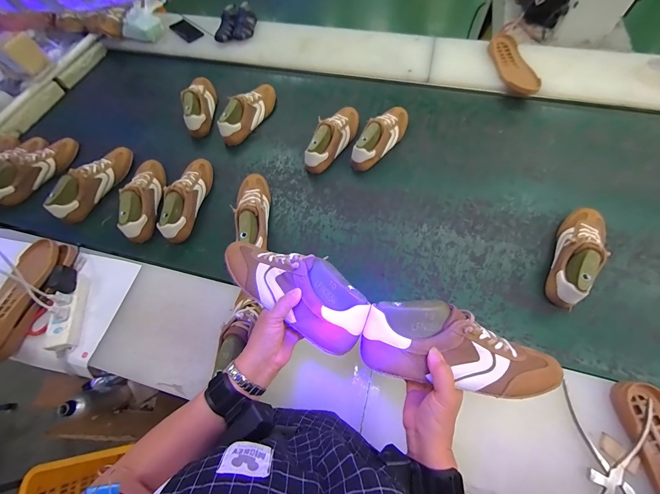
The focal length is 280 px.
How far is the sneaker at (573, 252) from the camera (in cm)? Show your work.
Edges: (592, 208), (568, 309)
Actual span parallel to the image plane ≈ 24.1 cm
Span in the image = √((592 − 568)² + (309 − 208)²) = 104 px
Distance = focal length × actual span / span in the image = 280 × 24.1 / 104 = 64.9 cm
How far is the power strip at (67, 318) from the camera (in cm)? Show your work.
Edges: (79, 274), (64, 350)
Actual span parallel to the image plane ≈ 17.4 cm
Span in the image = √((79 − 64)² + (350 − 274)²) = 77 px
Distance = focal length × actual span / span in the image = 280 × 17.4 / 77 = 63.3 cm
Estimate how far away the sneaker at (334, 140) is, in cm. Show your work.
Edges: (356, 110), (305, 168)
Actual span parallel to the image plane ≈ 23.6 cm
Span in the image = √((356 − 305)² + (168 − 110)²) = 77 px
Distance = focal length × actual span / span in the image = 280 × 23.6 / 77 = 85.8 cm
